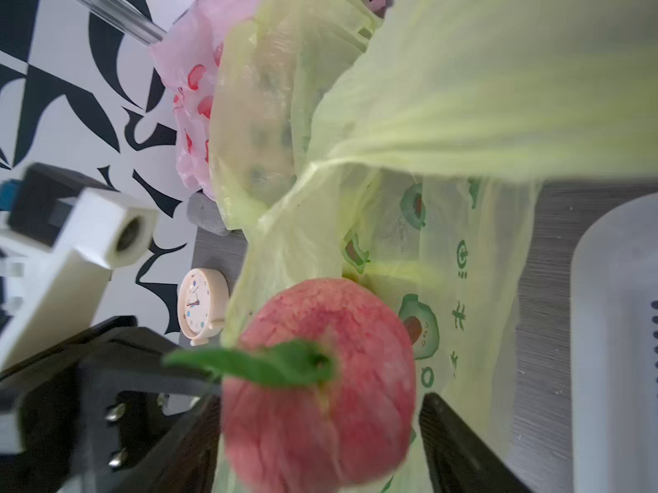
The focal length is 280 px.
**Is it point (180, 24) or point (555, 373) that's farther from the camera? Reply in plain English.**
Of point (180, 24) and point (555, 373), the more distant from the viewpoint is point (180, 24).

**Estimate the distance from the camera to point (117, 135). Use inches. Reply in plain English.**
The depth at point (117, 135) is 21.6 inches.

**Where along the depth axis is point (234, 176), counting from the camera? Use inches. Reply in plain English.**
The estimated depth of point (234, 176) from the camera is 17.5 inches.

**Is point (6, 56) out past 13 inches from the camera? Yes or no?**
yes

**What is the distance between the camera and point (1, 103)? Use inches. Reply in plain English.**
Along the camera's viewing axis, point (1, 103) is 17.1 inches out.

**Depth reading at point (181, 239)? Use inches. Reply in plain English.**
The camera is separated from point (181, 239) by 25.9 inches.

